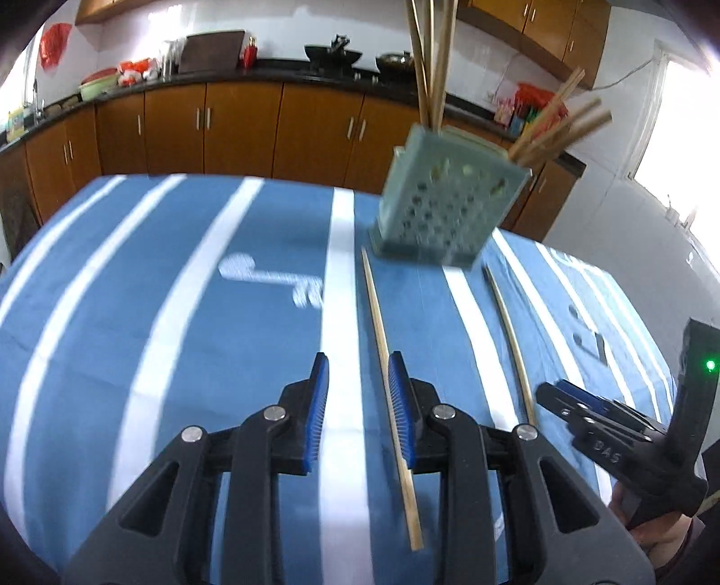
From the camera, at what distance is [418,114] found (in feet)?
3.726

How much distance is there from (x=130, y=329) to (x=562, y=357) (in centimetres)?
43.1

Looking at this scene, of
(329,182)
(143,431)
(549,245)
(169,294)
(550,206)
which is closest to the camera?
(143,431)

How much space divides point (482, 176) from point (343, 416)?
23.9 centimetres

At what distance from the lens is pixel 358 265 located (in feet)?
0.919

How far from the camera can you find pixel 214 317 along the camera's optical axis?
195 mm

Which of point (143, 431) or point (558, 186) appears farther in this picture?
point (558, 186)

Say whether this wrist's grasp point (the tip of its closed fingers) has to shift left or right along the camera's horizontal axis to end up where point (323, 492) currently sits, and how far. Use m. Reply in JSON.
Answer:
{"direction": "left", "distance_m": 0.020}

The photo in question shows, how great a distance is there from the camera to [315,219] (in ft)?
1.052

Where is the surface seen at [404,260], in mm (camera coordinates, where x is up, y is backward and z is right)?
(36, -302, 50)

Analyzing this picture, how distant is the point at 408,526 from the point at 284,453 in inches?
4.72

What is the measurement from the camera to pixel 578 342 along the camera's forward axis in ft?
0.920

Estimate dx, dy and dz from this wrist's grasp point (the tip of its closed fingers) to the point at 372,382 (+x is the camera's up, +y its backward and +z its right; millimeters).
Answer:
(-29, -59, 10)

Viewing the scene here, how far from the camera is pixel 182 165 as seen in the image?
1148 millimetres

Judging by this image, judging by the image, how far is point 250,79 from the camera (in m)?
0.912

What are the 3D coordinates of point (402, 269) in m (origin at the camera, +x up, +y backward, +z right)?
(0.025, -0.291, 0.046)

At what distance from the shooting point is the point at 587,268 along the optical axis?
0.492 metres

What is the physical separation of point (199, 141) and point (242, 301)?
1365mm

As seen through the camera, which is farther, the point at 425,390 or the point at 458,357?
the point at 458,357

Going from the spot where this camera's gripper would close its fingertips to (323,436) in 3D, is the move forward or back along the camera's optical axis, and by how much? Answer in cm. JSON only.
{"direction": "forward", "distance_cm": 2.4}

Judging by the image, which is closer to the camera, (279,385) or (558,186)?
(279,385)

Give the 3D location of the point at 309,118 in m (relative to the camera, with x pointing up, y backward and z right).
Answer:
(0.831, -1.106, -0.234)

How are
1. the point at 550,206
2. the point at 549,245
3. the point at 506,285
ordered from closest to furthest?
the point at 506,285, the point at 550,206, the point at 549,245

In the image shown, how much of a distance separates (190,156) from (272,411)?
1.551m

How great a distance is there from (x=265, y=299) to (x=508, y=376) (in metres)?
0.226

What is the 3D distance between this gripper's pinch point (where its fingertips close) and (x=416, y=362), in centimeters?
9.5

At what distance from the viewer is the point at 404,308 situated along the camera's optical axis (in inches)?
9.85
